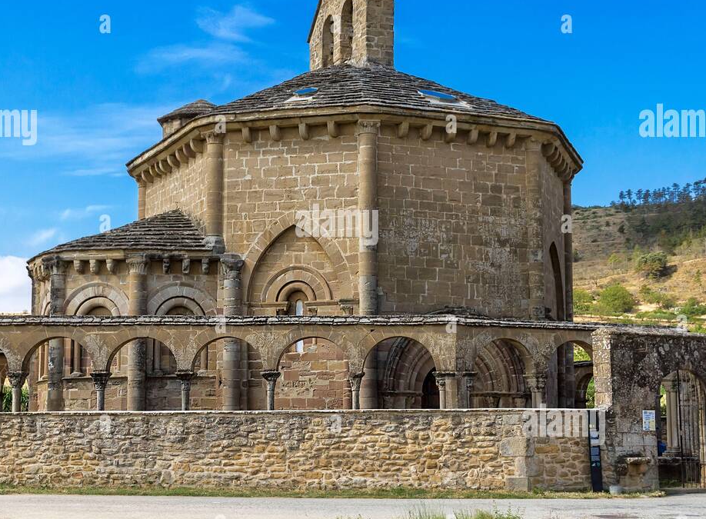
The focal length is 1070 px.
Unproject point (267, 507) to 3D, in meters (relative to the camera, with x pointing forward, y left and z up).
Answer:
(17.12, 1.38, -3.98)

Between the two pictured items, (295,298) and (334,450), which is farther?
(295,298)

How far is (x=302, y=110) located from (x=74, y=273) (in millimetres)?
7406

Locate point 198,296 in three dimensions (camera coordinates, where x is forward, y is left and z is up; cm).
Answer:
(2792, 407, -97)

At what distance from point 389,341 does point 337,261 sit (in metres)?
2.48

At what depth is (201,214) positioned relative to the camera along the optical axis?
94.9 ft

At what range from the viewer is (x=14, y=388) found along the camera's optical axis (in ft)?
78.9

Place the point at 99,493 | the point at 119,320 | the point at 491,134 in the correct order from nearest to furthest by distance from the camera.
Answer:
the point at 99,493
the point at 119,320
the point at 491,134

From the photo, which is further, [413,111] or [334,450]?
[413,111]

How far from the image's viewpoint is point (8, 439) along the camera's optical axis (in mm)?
20243

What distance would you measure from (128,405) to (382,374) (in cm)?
651

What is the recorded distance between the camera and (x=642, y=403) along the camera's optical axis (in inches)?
820

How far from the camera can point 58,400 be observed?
27.7 m

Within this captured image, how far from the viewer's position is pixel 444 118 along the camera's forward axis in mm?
27872

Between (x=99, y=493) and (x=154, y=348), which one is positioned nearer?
(x=99, y=493)

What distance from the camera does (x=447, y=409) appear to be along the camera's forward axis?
21.0m

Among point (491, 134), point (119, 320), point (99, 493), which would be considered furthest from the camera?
point (491, 134)

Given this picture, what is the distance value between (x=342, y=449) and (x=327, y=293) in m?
7.96

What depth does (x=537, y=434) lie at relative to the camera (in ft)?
64.6

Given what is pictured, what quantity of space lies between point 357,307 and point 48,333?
746 centimetres

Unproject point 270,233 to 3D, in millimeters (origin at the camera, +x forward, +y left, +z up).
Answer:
(27831, 2161, 684)

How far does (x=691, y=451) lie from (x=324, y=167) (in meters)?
11.4

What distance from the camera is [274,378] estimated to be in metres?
23.8
